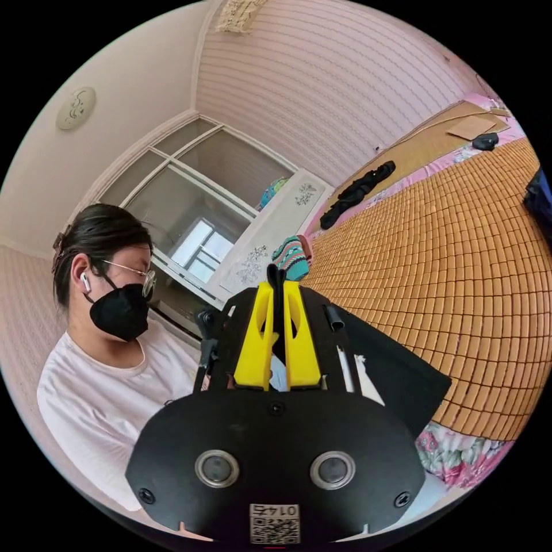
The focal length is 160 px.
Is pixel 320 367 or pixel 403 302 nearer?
pixel 320 367

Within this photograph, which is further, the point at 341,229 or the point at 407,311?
the point at 341,229

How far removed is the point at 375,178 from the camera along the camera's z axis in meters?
0.74

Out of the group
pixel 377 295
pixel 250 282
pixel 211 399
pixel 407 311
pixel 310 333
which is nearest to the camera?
pixel 211 399

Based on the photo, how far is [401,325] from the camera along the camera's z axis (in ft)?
0.91

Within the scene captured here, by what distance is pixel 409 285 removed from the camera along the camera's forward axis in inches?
12.25

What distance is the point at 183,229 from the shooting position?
1421mm

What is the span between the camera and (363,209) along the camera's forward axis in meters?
0.75

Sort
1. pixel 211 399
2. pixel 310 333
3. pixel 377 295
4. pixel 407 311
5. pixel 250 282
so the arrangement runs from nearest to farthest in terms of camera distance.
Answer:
1. pixel 211 399
2. pixel 310 333
3. pixel 407 311
4. pixel 377 295
5. pixel 250 282

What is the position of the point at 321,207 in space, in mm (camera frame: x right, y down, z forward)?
(436, -722, 1452)

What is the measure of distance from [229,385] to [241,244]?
51.62 inches

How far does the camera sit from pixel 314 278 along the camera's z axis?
80.8 centimetres

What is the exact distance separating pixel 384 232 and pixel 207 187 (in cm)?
155.1

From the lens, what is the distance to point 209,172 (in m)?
1.54

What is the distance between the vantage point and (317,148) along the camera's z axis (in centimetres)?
124.9

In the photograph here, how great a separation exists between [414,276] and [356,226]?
47.6 centimetres

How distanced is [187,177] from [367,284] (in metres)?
1.85

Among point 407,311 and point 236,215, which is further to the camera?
point 236,215

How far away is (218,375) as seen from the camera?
0.06 metres

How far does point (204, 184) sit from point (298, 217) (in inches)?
38.68

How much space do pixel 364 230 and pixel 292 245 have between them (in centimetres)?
44.4

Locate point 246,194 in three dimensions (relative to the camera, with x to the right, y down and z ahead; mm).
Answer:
(-353, -988, 1664)

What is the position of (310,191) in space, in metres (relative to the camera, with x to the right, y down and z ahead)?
(0.349, -0.941, 1.509)
